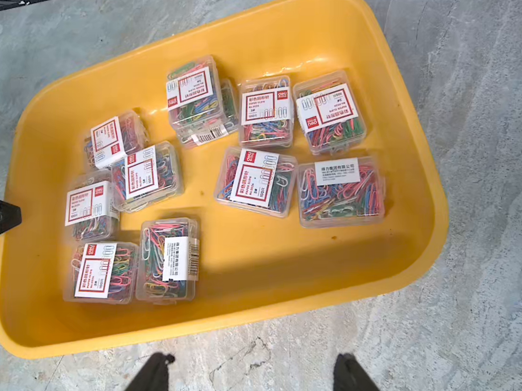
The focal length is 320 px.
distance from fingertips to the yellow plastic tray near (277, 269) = 19 cm.
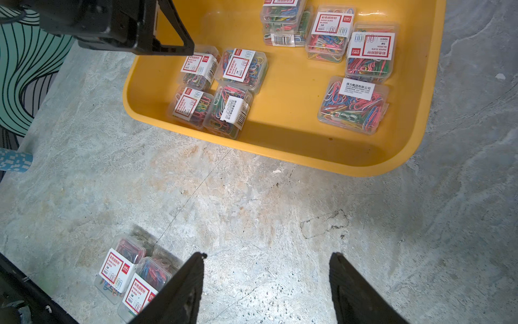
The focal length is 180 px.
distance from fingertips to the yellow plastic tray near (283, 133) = 18 cm.
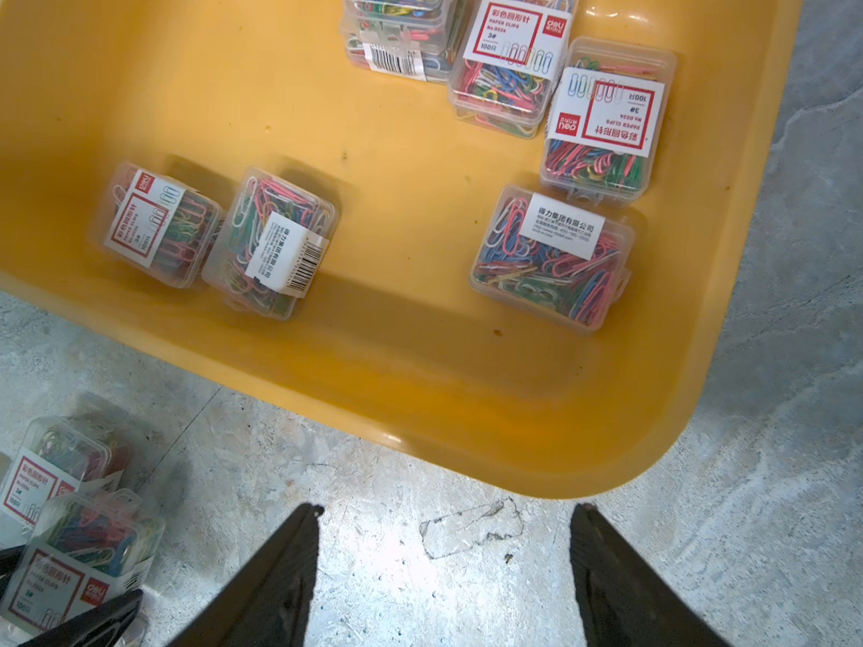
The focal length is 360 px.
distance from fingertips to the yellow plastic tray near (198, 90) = 29 cm.
